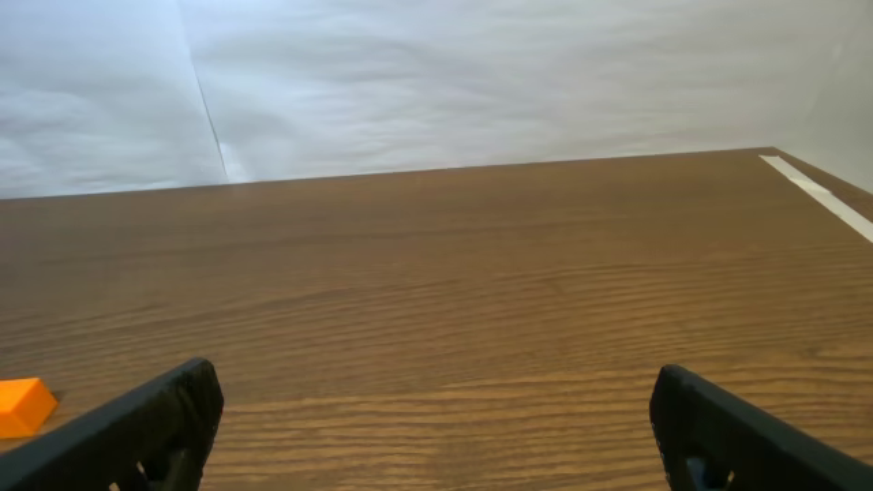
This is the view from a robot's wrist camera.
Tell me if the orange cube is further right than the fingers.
No.

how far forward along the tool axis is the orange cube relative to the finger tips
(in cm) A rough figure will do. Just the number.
10

